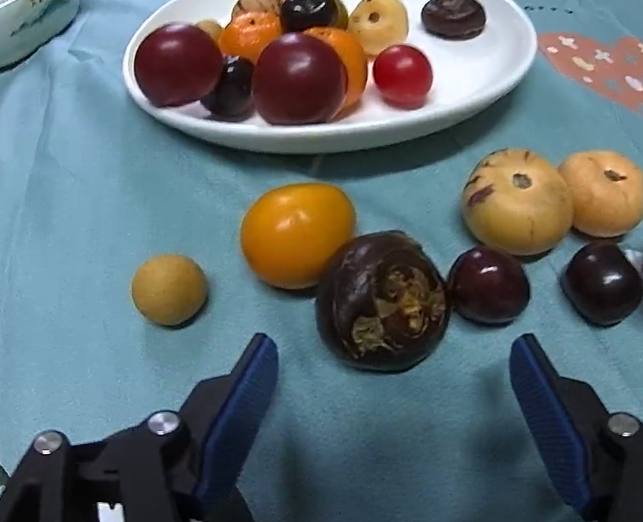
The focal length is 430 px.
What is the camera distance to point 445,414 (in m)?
0.127

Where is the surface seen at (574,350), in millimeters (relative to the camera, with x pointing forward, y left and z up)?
(134, -91, -35)

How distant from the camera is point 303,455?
123 millimetres

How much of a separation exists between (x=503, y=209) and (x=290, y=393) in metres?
0.099

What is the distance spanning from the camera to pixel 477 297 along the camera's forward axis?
13.0 centimetres

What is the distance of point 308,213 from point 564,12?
0.345 meters

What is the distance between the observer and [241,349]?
0.145 m

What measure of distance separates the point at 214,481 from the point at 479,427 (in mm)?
88

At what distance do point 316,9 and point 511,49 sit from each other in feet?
0.390

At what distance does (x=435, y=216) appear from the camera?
17.3 cm

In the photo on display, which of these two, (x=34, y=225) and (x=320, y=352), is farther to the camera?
(x=34, y=225)

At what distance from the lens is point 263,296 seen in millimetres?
156

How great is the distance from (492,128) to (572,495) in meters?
0.187

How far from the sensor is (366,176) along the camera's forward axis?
0.612 ft

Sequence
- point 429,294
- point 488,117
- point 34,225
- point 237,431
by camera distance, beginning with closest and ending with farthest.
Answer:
point 237,431 < point 429,294 < point 34,225 < point 488,117

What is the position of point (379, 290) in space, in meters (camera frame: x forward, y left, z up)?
(0.122, -0.016, -0.008)

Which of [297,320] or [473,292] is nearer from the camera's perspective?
[473,292]

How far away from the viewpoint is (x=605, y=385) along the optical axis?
0.124 meters

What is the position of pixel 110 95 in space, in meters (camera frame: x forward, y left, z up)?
(0.234, 0.138, 0.100)

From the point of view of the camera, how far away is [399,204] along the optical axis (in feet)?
0.581

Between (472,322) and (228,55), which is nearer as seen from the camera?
(472,322)

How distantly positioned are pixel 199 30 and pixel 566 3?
0.358 metres

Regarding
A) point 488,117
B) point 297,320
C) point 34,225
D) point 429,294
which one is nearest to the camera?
point 429,294
